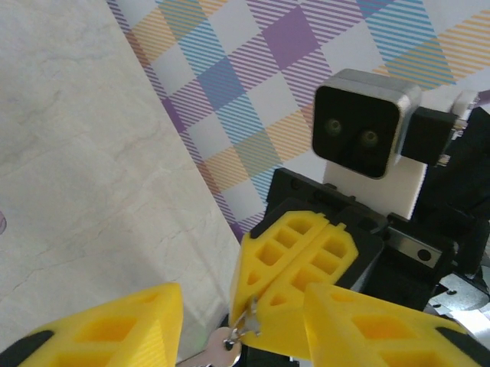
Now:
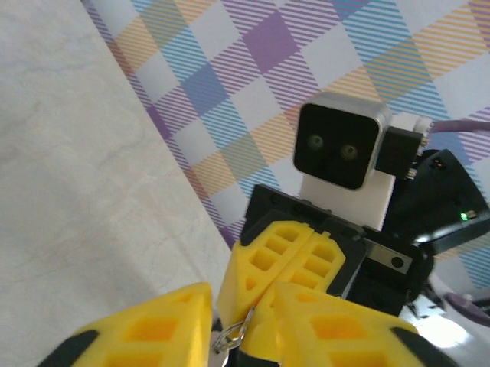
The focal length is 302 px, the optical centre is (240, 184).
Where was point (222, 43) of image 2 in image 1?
[241, 37]
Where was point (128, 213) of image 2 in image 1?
[143, 206]
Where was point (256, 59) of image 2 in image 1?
[275, 54]
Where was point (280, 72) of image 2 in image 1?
[299, 69]
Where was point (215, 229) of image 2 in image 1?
[226, 225]
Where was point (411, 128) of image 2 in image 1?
moved
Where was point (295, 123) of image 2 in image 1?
[311, 121]
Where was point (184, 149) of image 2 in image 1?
[197, 143]
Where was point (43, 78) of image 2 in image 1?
[63, 67]
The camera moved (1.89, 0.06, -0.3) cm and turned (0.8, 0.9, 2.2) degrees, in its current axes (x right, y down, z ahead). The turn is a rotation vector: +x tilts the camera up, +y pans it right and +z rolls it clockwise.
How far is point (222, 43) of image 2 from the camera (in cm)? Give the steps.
In image 1: (241, 37)
Lens distortion: small
Without the rotation = (241, 37) rotated by (-0.8, -0.9, -2.2) degrees = (231, 42)
Parallax in x = 231 - 222 = 9 px, too small to triangulate
Estimated depth ~ 63.4 cm
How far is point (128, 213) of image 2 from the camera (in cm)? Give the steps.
In image 1: (143, 206)
Lens distortion: small
Without the rotation = (143, 206) rotated by (-0.8, -0.9, -2.2) degrees = (139, 214)
Parallax in x = 139 - 128 = 11 px
Pixels from centre = 139 - 240 = -101 px
Depth = (focal length * move right - pixels from centre * move ahead) / parallax = (302 * 1.89 - (-101) * (-0.3)) / 11 = (570.78 - 30.3) / 11 = 540.48 / 11 = 49.1 cm
